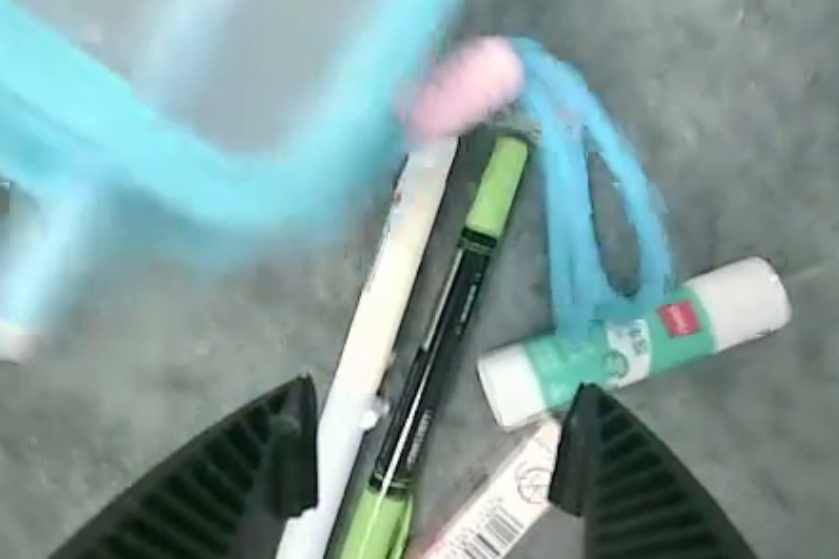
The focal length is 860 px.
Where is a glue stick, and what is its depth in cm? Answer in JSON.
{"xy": [630, 343], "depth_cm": 22.9}
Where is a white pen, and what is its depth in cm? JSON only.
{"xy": [360, 388], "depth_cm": 23.0}
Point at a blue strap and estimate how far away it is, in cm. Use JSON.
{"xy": [588, 208], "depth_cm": 23.6}
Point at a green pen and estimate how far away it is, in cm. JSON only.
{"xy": [438, 388], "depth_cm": 23.5}
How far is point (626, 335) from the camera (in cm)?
22.9
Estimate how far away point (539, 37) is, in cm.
23.2
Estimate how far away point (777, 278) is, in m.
0.235
